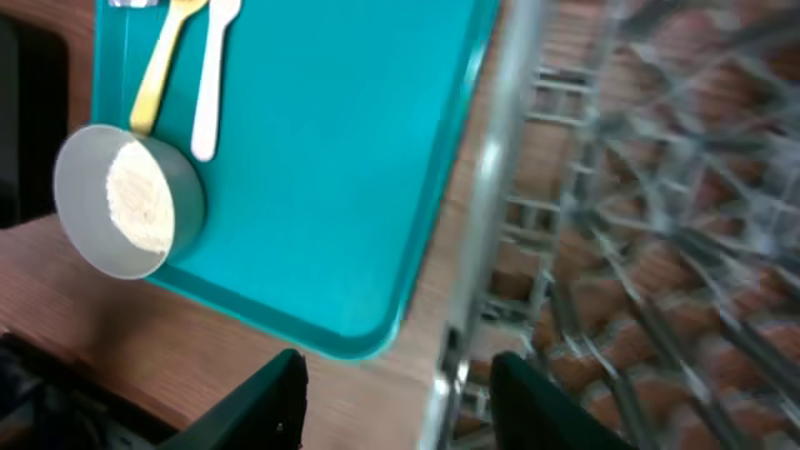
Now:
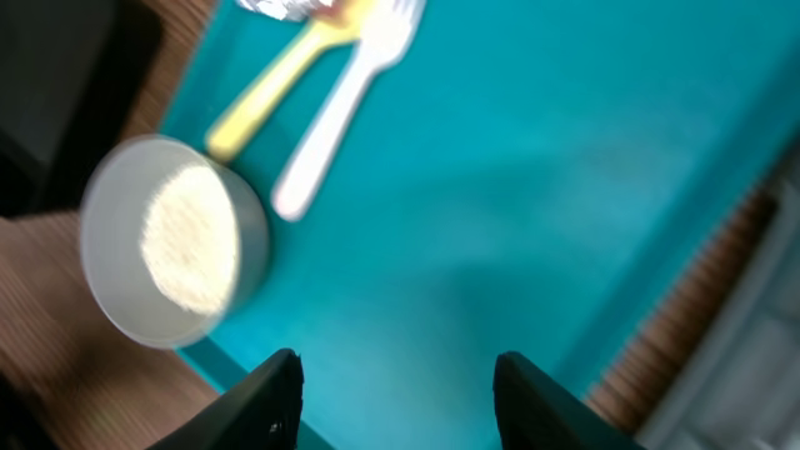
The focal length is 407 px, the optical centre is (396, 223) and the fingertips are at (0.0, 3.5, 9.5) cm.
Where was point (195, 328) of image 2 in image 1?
[164, 259]
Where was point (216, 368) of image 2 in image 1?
[194, 287]
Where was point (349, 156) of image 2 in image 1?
[233, 98]
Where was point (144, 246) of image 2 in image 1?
[112, 216]
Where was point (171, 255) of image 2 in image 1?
[133, 216]
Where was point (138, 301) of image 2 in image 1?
[120, 256]
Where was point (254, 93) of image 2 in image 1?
[148, 71]
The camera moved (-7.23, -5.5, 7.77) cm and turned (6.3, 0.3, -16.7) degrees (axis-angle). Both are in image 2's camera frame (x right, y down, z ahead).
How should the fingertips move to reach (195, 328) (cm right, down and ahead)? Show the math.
In image 1: (164, 259)
Lens distortion: small
With the camera's turn undone = (164, 259) rotated by (-6.3, -0.3, 16.7) degrees = (153, 235)
Shift in y = 235 - 328 = -93 px
Pixels from centre = 235 - 223 = 12 px
Depth = (focal length * move down - pixels from centre * move ahead) / shift = (407 * (-5.5) - 12 * 7.77) / (-93) = (-2238.5 - 93.24) / (-93) = -2331.74 / (-93) = 25.1 cm
Right of the camera = (x - centre x) * depth / focal length = (195 - 396) * 25.1 / 407 = -12.4 cm
Down from the camera = (y - centre y) * depth / focal length = (328 - 223) * 25.1 / 407 = 6.5 cm
From the fingertips = (right, down, depth) - fingertips = (-12.4, 6.5, 25.1) - (0.0, 3.5, 9.5) = (-12.4, 3.0, 15.6) cm
Between the fingers? no
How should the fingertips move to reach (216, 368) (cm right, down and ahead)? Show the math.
In image 1: (194, 287)
Lens distortion: small
With the camera's turn undone = (194, 287) rotated by (-6.3, -0.3, 16.7) degrees = (172, 271)
Shift in y = 271 - 368 = -97 px
Pixels from centre = 271 - 223 = 48 px
Depth = (focal length * move down - pixels from centre * move ahead) / shift = (407 * (-5.5) - 48 * 7.77) / (-97) = (-2238.5 - 372.96) / (-97) = -2611.46 / (-97) = 26.9 cm
Right of the camera ~ -12.0 cm
Down from the camera ~ 9.7 cm
From the fingertips = (right, down, depth) - fingertips = (-12.0, 9.7, 26.9) - (0.0, 3.5, 9.5) = (-12.0, 6.2, 17.4) cm
Between the fingers? no
